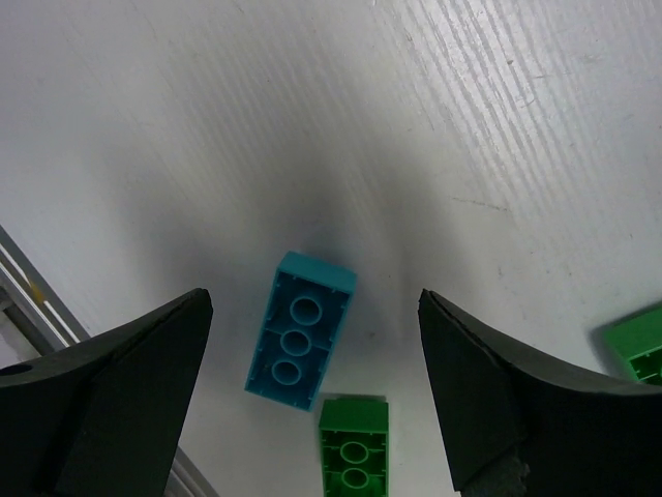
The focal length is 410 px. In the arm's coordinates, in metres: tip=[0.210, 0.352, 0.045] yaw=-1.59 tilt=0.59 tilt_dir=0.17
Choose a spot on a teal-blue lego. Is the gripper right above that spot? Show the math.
Teal-blue lego: at (302, 331)
Going straight down, the gripper lands at: (319, 287)
Error right in the picture ≈ -0.007 m
Error up in the picture ≈ -0.019 m
Picture right, in the arm's axes = (cos(yaw), sin(yaw)) = (cos(-1.59), sin(-1.59)) = (-0.019, -1.000)
Picture up, in the arm's axes = (-sin(yaw), cos(yaw)) = (1.000, -0.019)
Move = error right · picture right + error up · picture up = -0.007 · (-0.019, -1.000) + (-0.019) · (1.000, -0.019) = (-0.019, 0.007) m
New position = tip + move = (0.210, 0.352) + (-0.019, 0.007) = (0.191, 0.359) m
Distance to move = √((-0.019)² + 0.007²) = 0.02025 m
Lined up (within 0.02 m)? 0.02025 ≥ 0.02, so no
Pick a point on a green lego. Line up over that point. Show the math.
Green lego: at (355, 444)
Going straight down, the gripper lands at: (319, 287)
Error right in the picture ≈ 0.017 m
Error up in the picture ≈ -0.085 m
Picture right, in the arm's axes = (cos(yaw), sin(yaw)) = (cos(-1.59), sin(-1.59)) = (-0.019, -1.000)
Picture up, in the arm's axes = (-sin(yaw), cos(yaw)) = (1.000, -0.019)
Move = error right · picture right + error up · picture up = 0.017 · (-0.019, -1.000) + (-0.085) · (1.000, -0.019) = (-0.085, -0.015) m
New position = tip + move = (0.210, 0.352) + (-0.085, -0.015) = (0.125, 0.337) m
Distance to move = √((-0.085)² + (-0.015)²) = 0.086 m
Lined up to begin with (within 0.02 m)? 0.086 ≥ 0.02, so no
